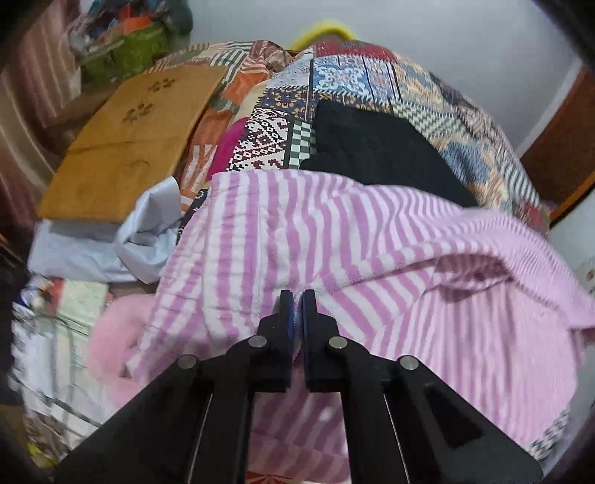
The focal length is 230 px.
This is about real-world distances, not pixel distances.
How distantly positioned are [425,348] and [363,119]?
1.099 feet

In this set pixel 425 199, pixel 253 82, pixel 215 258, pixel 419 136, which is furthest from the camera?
pixel 253 82

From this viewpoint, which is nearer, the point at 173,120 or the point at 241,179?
the point at 241,179

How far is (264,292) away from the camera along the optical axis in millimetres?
117

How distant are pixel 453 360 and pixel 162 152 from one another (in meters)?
0.454

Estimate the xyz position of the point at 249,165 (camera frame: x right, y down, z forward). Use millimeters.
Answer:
(-59, -91, 261)

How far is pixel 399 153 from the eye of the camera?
11.03 inches

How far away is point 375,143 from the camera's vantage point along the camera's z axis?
28.0cm

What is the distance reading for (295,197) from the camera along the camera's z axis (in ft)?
0.512

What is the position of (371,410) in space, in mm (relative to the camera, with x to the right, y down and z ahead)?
(19, 45, 46)

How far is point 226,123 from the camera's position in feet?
1.429

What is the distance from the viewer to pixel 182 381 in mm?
54

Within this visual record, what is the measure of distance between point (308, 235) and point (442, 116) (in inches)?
22.19

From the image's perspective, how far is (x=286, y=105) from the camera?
373mm

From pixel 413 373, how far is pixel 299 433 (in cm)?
7.5

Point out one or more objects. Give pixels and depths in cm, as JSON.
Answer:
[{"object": "patchwork quilt", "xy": [372, 86], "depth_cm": 41.9}, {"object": "pink-and-white striped pants", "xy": [335, 231], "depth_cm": 14.5}, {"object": "pale blue cloth", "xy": [149, 231], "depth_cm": 23.7}, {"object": "black cloth", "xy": [372, 149], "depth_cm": 27.0}, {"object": "wooden board", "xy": [138, 142], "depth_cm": 30.7}]

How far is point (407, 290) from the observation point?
13.4 cm

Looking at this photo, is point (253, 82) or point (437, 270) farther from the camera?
point (253, 82)
